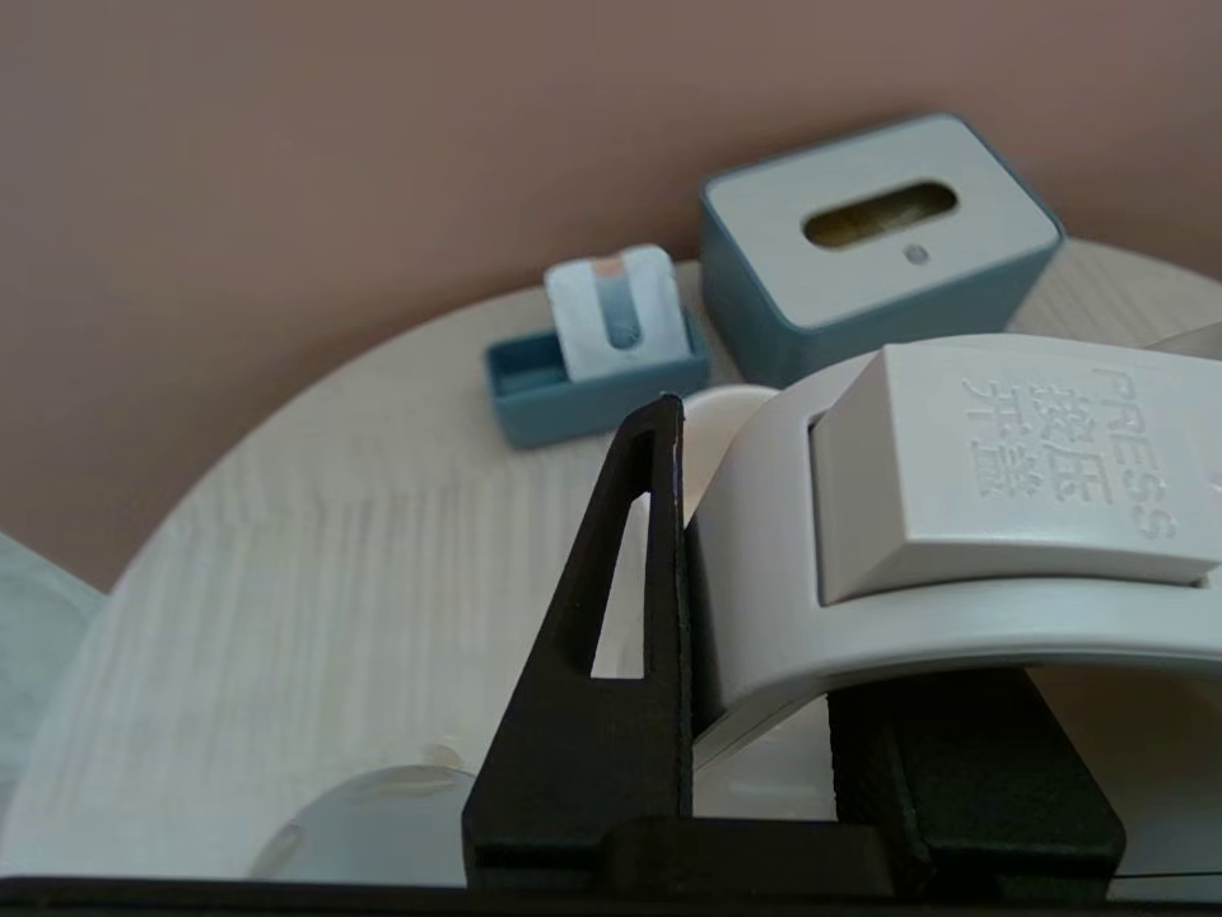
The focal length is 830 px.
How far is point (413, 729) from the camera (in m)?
0.401
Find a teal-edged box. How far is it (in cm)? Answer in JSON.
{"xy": [877, 237], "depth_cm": 47.0}
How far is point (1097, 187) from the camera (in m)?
0.628
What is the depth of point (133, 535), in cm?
69.8
